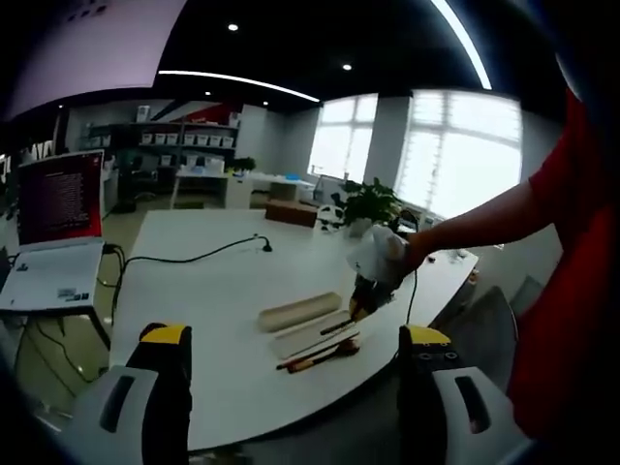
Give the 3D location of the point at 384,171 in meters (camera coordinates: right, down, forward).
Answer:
(1.277, -0.994, 2.955)

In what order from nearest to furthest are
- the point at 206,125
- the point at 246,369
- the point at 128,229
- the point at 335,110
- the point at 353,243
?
the point at 246,369, the point at 353,243, the point at 128,229, the point at 335,110, the point at 206,125

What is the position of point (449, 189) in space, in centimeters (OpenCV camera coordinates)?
(190.4, -59.1, 211.4)

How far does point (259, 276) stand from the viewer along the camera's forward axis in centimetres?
62.0

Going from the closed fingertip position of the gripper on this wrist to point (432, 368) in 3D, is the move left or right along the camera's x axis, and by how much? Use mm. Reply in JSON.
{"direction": "right", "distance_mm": 58}

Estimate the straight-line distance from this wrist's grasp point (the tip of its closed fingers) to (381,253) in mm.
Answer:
156

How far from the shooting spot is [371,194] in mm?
1159

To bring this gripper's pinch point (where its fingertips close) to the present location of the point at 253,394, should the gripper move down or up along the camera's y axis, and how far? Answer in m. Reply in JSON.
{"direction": "down", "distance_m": 0.217}

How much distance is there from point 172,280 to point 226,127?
5.618 meters

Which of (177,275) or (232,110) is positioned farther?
(232,110)

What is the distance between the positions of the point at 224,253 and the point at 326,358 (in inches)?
20.25

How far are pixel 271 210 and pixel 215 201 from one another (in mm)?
3187

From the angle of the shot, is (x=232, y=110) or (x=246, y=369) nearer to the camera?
(x=246, y=369)

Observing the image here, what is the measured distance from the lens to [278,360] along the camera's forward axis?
1.126 feet

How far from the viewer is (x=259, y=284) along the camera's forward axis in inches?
22.79

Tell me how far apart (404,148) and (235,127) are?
4.466m

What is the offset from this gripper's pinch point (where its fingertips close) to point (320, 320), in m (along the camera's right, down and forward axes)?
(0.045, 0.162, 0.355)

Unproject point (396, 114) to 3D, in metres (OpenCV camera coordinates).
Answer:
(1.481, -1.902, 2.595)

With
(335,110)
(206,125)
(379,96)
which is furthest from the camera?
(206,125)

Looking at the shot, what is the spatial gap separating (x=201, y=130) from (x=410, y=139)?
16.599 feet

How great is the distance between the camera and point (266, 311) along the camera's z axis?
1.471 ft

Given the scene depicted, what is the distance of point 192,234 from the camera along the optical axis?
31.30 inches

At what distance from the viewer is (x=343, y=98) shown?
3.749m

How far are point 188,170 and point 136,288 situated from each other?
328.5cm

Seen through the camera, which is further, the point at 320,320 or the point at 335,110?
the point at 335,110

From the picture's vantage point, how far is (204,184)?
4652 mm

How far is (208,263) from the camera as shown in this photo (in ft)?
2.023
